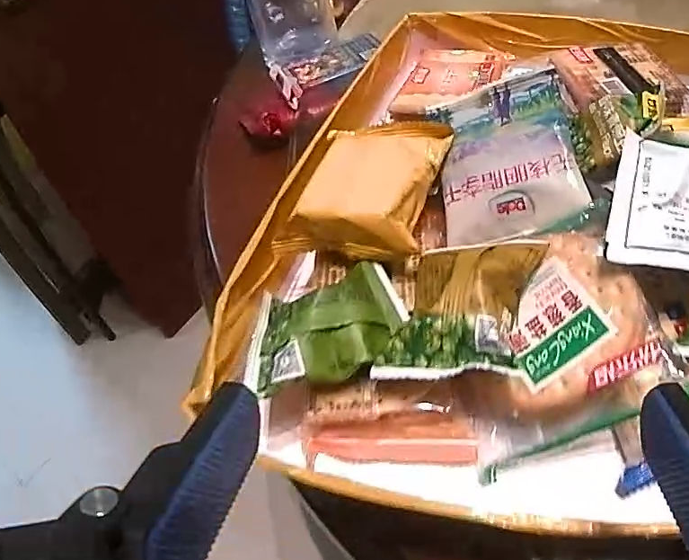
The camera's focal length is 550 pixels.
Tell me the distance from the camera to pixel (438, 361). Answer in cm.
17.9

How far is it from pixel (675, 388) over to pixel (156, 478), in cm?
9.7

I want to know how far pixel (156, 478) is from the camera. Answer in cm.
8.4

Compute the depth of pixel (510, 555) in camera coordinates. Answer in cm.
18.3

